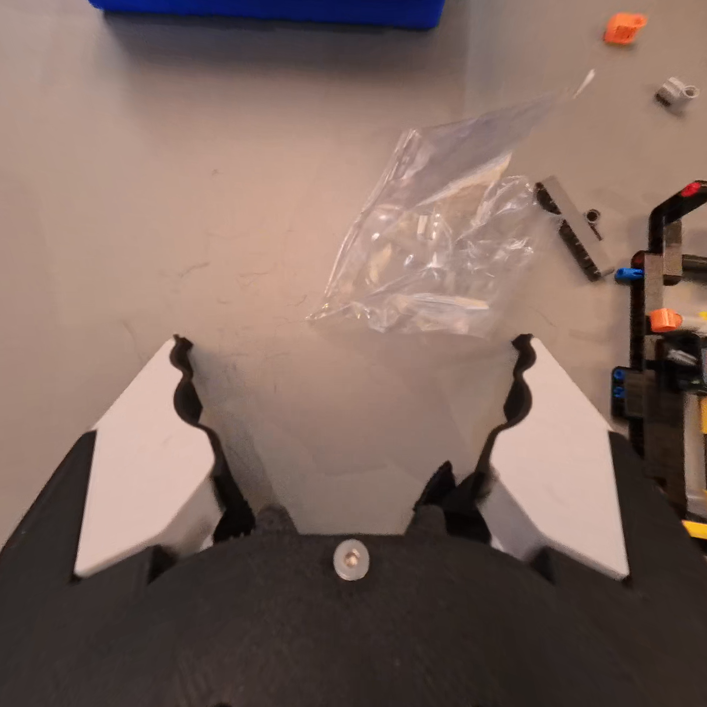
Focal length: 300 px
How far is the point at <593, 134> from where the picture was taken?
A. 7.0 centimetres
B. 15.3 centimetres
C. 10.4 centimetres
B
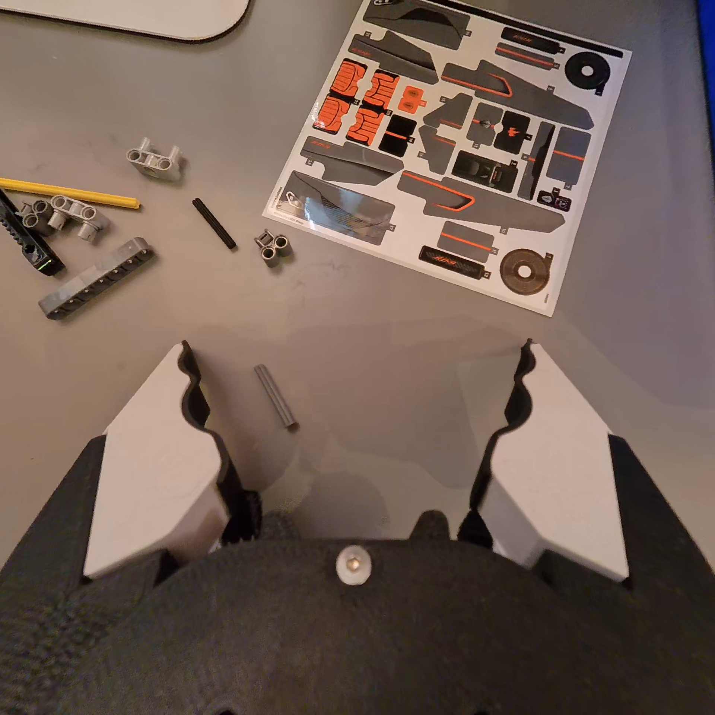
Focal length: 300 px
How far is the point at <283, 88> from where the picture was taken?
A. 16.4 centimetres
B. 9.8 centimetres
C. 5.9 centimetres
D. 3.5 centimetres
A
